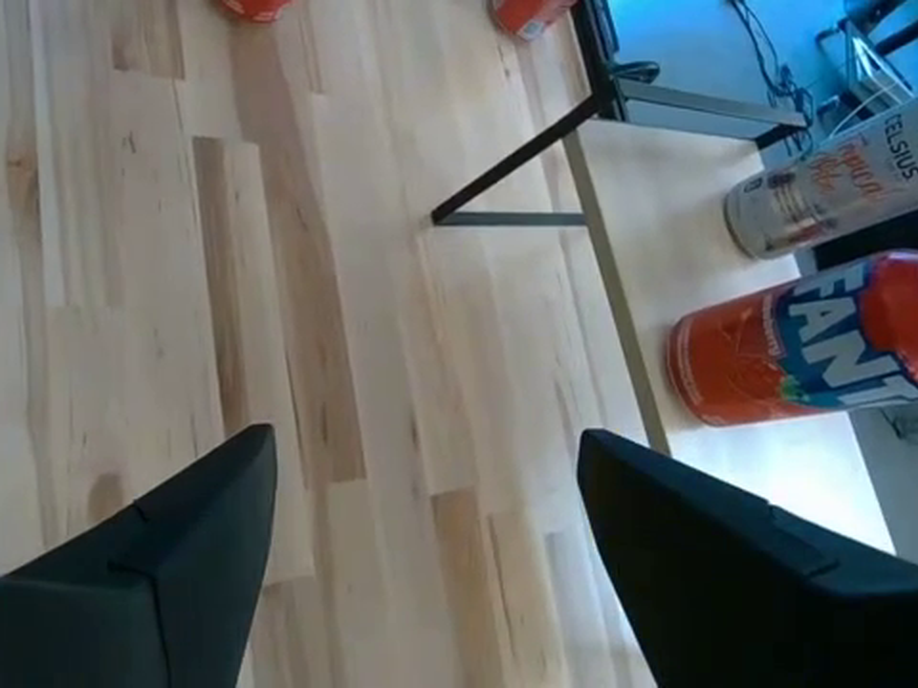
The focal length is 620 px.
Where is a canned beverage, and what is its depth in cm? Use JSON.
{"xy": [861, 335], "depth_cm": 25.1}
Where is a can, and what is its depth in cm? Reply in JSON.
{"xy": [907, 161], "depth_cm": 32.1}
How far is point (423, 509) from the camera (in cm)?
41.2
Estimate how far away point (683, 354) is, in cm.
32.5
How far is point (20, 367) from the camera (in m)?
0.316
